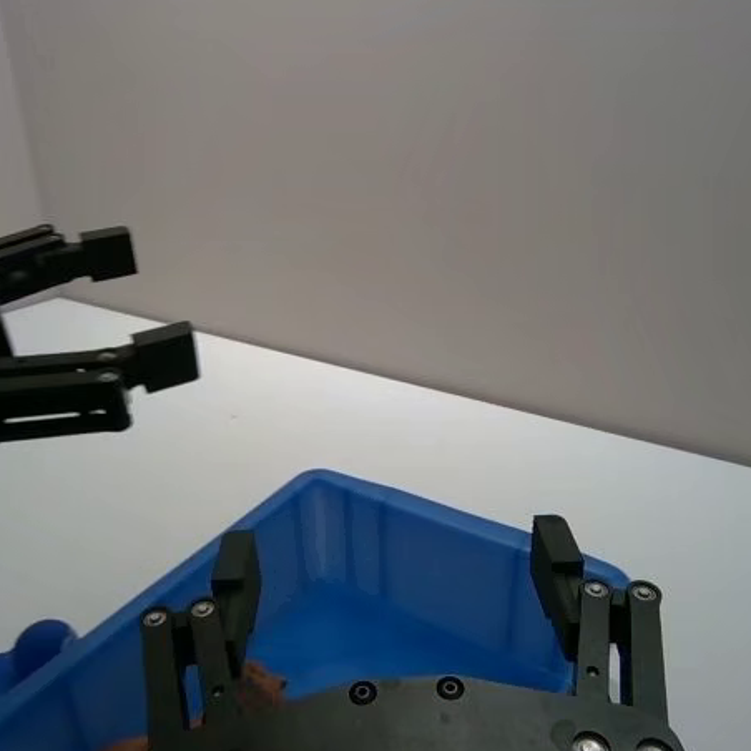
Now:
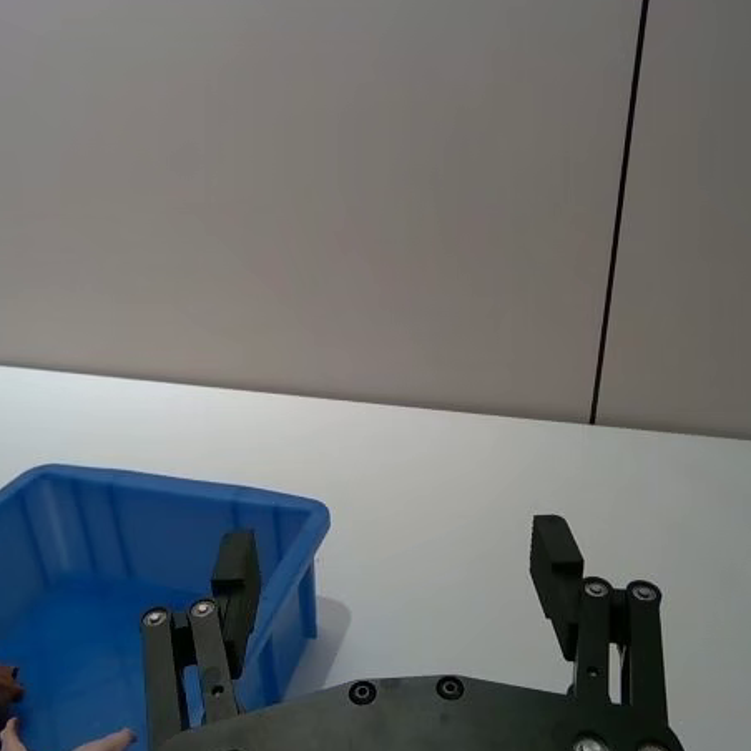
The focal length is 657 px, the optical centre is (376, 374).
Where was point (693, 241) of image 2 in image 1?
out of view
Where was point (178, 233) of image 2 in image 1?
[445, 234]
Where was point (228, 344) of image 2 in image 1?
[479, 353]
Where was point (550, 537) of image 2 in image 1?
on the gripper
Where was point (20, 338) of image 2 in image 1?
[276, 322]
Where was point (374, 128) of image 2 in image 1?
[689, 133]
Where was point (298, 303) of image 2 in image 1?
[564, 319]
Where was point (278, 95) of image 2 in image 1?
[579, 93]
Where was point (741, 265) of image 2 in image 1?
out of view
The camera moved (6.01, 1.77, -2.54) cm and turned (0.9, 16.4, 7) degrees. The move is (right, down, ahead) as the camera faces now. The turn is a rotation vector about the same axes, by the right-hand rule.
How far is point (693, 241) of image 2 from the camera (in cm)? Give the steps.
Same point in image 1: out of view, so can't triangulate
Depth by eye ≈ 48.3 cm
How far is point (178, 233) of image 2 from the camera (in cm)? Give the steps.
Same point in image 1: (445, 234)
Lens distortion: small
Without the rotation = (445, 234) rotated by (-0.9, -16.4, -7) degrees = (239, 247)
Disparity in x = 239 - 178 = 61 px
Pixels from centre = 239 - 376 = -137 px
Depth = (focal length × move right - pixels from centre × move ahead) / disparity = (657 × 6.01 - (-137) × (-2.54)) / 61 = (3948.57 - 347.98) / 61 = 3600.59 / 61 = 59.0 cm
